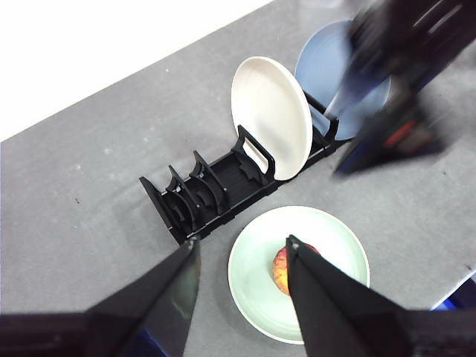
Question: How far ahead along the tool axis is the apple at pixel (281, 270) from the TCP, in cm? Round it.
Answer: 27 centimeters.

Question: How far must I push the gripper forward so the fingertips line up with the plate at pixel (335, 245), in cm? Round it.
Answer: 34 centimeters.

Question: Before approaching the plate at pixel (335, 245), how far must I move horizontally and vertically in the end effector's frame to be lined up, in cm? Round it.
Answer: Right 14 centimeters; down 21 centimeters.

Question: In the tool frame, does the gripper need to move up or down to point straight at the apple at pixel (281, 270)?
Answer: Down.

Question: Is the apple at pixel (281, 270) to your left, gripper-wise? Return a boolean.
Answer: False

